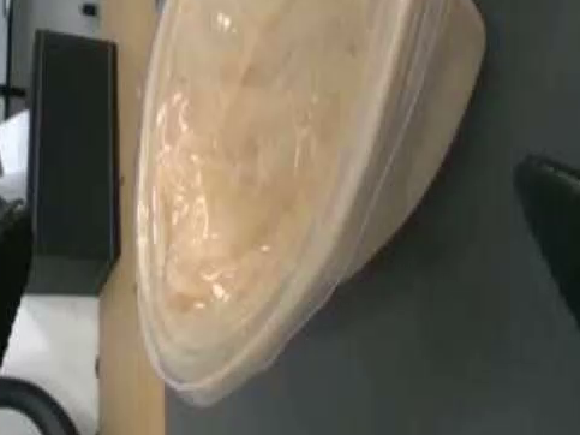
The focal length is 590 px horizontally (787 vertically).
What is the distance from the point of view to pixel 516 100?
0.186 m

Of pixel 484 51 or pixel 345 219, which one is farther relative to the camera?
pixel 484 51

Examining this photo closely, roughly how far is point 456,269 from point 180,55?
0.456 feet

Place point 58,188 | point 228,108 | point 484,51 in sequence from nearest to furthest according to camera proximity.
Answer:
point 484,51, point 228,108, point 58,188

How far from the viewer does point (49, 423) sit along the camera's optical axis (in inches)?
24.27

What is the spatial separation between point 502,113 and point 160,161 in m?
0.161

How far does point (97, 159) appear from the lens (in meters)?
0.634

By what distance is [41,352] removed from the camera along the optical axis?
26.80 inches

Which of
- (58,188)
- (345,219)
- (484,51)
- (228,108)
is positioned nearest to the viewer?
(345,219)

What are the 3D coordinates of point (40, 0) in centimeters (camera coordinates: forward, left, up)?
(276.3, 125.6, 81.5)

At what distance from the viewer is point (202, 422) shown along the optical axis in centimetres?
38.7

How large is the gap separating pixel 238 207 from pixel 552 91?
128mm

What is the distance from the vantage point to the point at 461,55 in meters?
0.184

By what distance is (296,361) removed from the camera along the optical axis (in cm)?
28.6

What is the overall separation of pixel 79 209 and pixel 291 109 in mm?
447

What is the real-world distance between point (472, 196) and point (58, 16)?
298.6 centimetres

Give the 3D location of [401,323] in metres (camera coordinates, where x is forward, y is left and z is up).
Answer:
(0.225, -0.040, -0.029)

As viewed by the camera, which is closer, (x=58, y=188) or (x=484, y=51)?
(x=484, y=51)

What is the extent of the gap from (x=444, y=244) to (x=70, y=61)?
0.555 metres

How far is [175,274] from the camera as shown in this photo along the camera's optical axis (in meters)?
0.266

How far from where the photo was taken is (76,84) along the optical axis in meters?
0.645

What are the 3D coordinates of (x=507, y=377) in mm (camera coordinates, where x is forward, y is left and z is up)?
(185, -64, -35)

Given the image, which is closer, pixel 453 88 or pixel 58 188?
pixel 453 88
